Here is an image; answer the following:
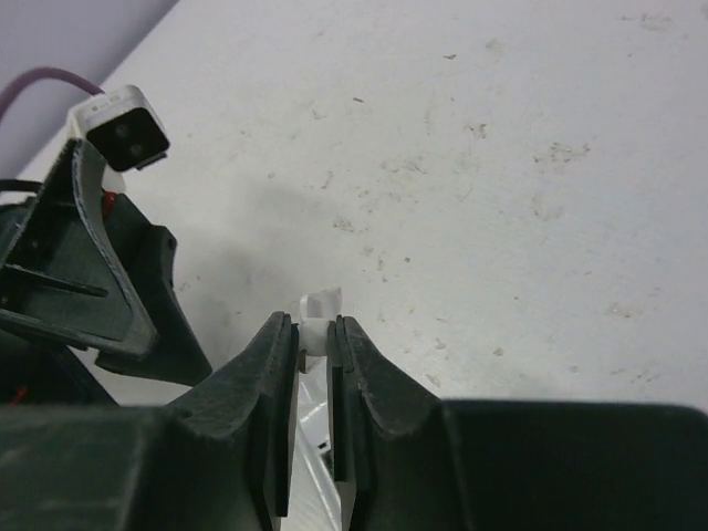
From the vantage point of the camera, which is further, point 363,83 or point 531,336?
point 363,83

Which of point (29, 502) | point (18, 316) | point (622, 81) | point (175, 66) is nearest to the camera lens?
point (29, 502)

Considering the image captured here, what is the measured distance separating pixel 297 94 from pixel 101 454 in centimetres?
50.2

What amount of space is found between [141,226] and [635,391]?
316 millimetres

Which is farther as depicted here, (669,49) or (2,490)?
(669,49)

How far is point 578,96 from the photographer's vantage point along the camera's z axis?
38.6cm

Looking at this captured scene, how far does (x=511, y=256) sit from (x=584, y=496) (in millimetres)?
323

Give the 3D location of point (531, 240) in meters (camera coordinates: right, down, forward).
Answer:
(0.122, -0.017, 0.340)

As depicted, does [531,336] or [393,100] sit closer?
[531,336]

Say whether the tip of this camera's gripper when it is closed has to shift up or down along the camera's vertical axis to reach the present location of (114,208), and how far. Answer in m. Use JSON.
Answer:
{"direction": "up", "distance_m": 0.053}

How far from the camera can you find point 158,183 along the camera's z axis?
497 mm

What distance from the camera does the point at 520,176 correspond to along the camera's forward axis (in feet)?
1.204

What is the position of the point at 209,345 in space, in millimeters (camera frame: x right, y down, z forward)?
(-116, 64, 380)

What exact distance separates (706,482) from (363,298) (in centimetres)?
32.7

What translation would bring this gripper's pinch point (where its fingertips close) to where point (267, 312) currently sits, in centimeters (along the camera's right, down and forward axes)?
(-5.6, 1.9, 22.9)

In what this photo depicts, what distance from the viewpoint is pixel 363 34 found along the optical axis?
507mm

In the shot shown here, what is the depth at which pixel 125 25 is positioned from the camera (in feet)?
2.142

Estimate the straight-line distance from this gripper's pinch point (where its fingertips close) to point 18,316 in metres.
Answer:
0.151

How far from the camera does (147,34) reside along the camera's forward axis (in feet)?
2.251

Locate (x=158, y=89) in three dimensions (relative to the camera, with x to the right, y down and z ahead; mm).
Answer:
(-245, -222, 585)

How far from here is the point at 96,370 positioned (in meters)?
0.406

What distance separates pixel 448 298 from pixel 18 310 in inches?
10.03

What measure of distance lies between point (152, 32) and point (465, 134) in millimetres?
509

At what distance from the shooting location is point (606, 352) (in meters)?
0.292

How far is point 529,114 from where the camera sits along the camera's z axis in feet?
1.286

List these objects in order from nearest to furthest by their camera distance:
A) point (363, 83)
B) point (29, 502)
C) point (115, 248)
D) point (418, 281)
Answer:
point (29, 502) < point (115, 248) < point (418, 281) < point (363, 83)

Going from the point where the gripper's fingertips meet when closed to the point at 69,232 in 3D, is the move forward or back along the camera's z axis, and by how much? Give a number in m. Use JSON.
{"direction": "forward", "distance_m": 0.083}
